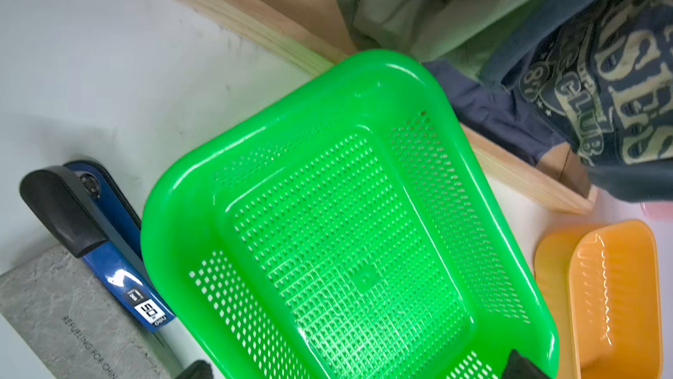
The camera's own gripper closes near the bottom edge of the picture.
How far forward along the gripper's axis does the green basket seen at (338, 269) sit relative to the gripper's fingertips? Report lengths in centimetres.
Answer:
~20.9 cm
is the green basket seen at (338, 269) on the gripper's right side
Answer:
no
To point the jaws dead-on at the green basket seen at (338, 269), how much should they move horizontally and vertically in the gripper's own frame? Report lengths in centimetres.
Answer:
2.6 cm left, 12.4 cm down
